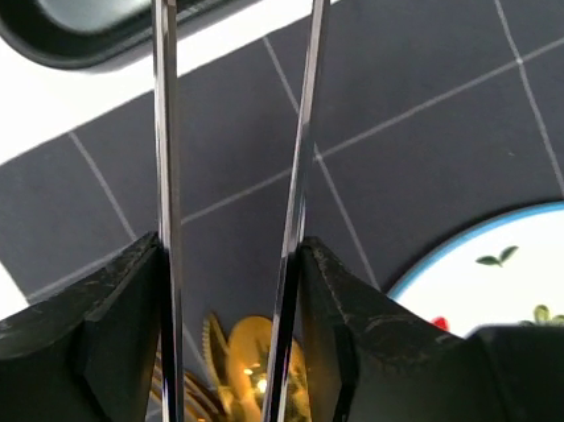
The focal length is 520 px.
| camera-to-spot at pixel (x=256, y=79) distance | 23.0 cm |
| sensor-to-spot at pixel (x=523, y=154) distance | 24.0 cm |
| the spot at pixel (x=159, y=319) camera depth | 14.2 cm |
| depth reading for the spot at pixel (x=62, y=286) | 25.8 cm |
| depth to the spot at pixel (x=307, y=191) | 24.3 cm |
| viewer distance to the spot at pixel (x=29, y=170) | 24.0 cm |
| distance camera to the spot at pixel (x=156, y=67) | 21.8 cm |
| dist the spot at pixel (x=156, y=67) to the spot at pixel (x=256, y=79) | 4.4 cm |
